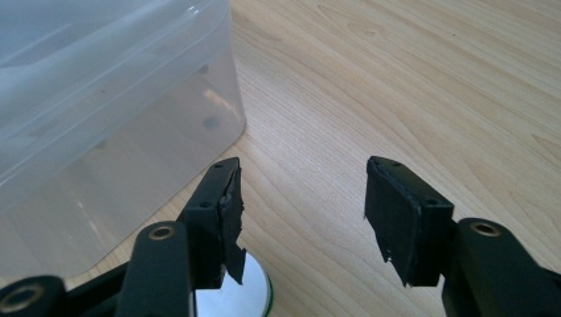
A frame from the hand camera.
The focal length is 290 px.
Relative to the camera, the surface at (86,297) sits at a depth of 0.061 meters.
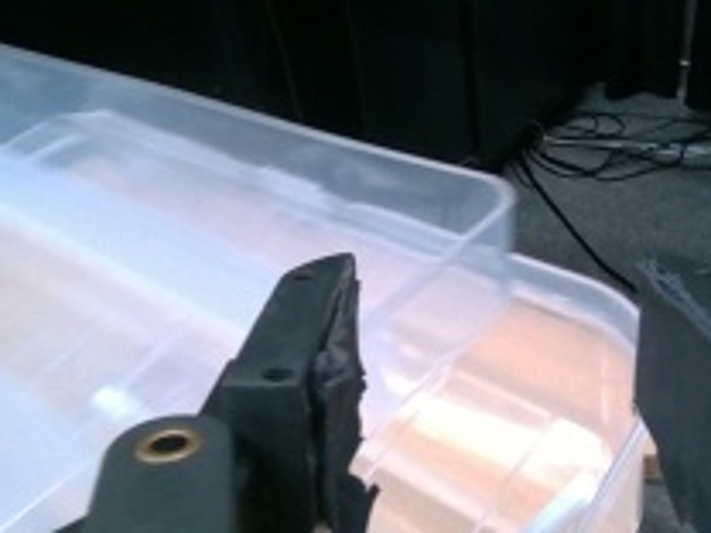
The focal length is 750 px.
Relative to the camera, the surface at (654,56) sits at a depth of 1.929 meters.
